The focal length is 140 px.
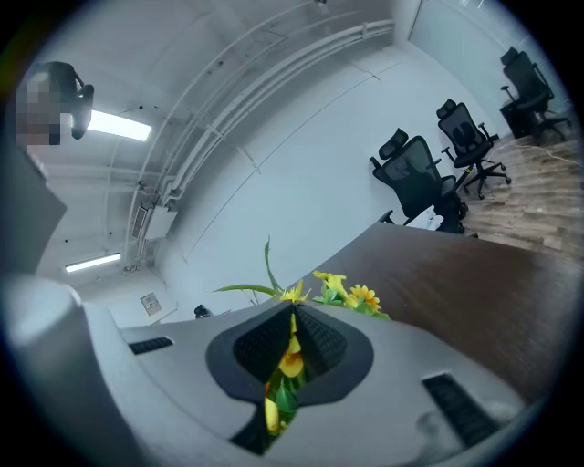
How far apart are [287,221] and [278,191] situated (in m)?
0.425

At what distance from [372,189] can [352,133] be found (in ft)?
2.549

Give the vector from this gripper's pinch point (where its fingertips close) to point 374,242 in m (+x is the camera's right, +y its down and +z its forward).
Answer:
(0.324, -0.009, 0.379)

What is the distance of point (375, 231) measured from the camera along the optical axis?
0.568 m

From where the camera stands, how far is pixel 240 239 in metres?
2.121

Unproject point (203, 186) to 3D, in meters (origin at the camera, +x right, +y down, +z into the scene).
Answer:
(-1.643, -0.814, 2.204)

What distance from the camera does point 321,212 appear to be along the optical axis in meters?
1.743

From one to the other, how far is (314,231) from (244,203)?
113.3 cm

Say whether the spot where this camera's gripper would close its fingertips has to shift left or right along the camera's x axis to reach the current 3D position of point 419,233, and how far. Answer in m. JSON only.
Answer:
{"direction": "right", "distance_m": 0.361}

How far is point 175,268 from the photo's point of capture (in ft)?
9.097

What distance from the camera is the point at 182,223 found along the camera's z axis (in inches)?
97.84

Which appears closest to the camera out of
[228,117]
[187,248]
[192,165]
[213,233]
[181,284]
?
[228,117]

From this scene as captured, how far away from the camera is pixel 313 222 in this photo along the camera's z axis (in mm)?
1790

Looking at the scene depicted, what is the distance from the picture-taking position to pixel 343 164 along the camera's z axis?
1581mm

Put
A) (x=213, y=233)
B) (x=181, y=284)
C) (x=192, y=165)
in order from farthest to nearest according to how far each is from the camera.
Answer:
(x=181, y=284), (x=213, y=233), (x=192, y=165)

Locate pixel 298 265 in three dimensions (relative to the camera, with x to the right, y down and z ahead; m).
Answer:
(0.089, 0.502, 1.930)

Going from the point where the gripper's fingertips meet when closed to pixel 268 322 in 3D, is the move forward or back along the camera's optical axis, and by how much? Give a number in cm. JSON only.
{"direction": "back", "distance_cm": 2.8}

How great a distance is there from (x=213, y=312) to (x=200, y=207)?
2300 millimetres

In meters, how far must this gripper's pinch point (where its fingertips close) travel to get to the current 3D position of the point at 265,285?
2.212

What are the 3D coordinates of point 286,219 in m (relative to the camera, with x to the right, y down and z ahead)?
(-0.090, -0.158, 1.882)

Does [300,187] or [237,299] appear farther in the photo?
[237,299]

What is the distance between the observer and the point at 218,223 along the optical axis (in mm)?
2204

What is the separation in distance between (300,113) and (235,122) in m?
0.918

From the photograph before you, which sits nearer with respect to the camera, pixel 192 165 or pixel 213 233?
pixel 192 165

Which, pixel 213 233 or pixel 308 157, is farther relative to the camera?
pixel 213 233

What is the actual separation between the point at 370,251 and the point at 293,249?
1496mm

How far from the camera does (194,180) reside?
7.354ft
